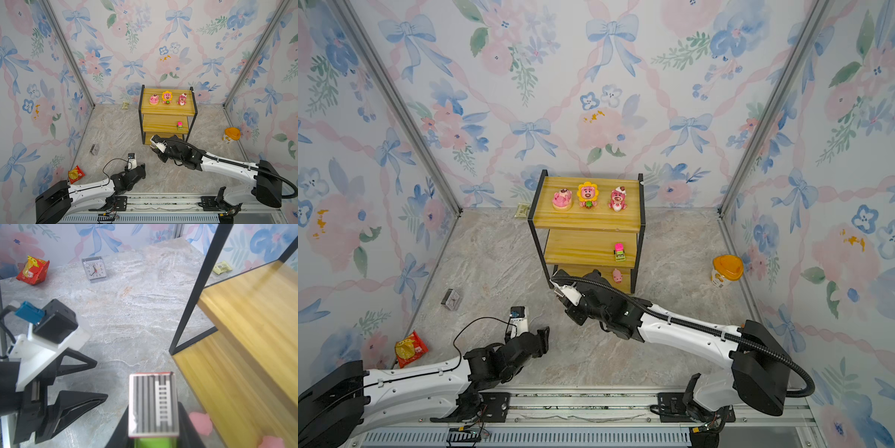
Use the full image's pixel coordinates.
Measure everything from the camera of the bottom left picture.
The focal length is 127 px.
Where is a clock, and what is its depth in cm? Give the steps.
Position in the image: (95, 269)
Edge pixels: (84, 271), (104, 266)
Size in pixels = sqrt((104 - 84)^2 + (271 - 266)^2) = 21 px
Physical size ≈ 5.9 cm
Distance from the camera = focal length * physical size / size in pixels = 127 * 5.9 / 21 = 35.7 cm
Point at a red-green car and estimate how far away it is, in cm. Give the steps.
Position in the image: (152, 404)
Edge pixels: (128, 412), (178, 411)
Size in pixels = sqrt((178 - 128)^2 + (412 - 411)^2) = 50 px
Physical size ≈ 2.6 cm
Distance from the camera = focal length * physical size / size in pixels = 127 * 2.6 / 50 = 6.6 cm
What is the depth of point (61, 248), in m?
0.44
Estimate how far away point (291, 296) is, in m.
0.18
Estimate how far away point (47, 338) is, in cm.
12.8
